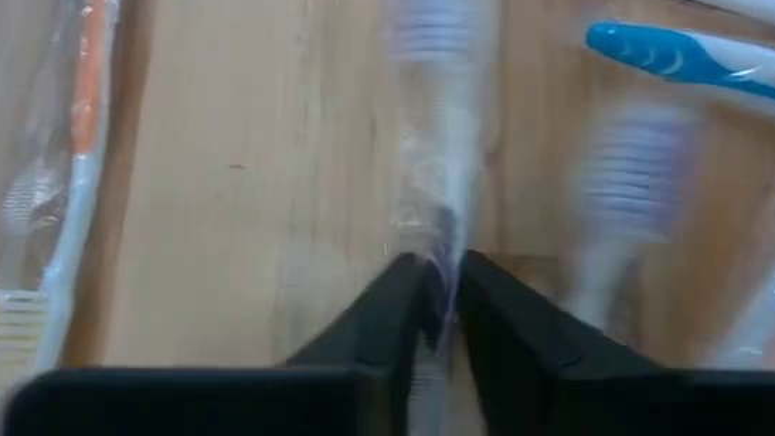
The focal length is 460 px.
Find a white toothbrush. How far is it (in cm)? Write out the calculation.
Location: (641, 159)
Opposite edges: (581, 202), (671, 228)
Size in pixels = √((671 - 581)² + (228 - 202)²) = 94 px
Real size ≈ 1.9 cm
Distance from the camera = focal length × real size / size in pixels = 460 × 1.9 / 94 = 9.3 cm
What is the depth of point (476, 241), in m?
0.099
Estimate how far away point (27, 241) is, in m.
0.107
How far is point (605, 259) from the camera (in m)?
0.096
